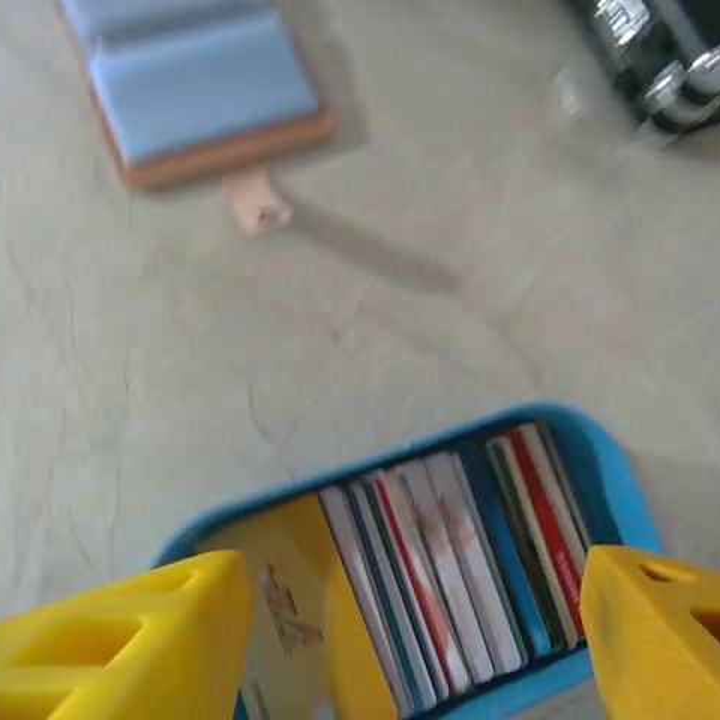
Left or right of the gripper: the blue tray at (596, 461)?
right
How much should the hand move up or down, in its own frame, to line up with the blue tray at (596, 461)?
down by 7.4 centimetres
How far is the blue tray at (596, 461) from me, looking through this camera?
24.8 centimetres
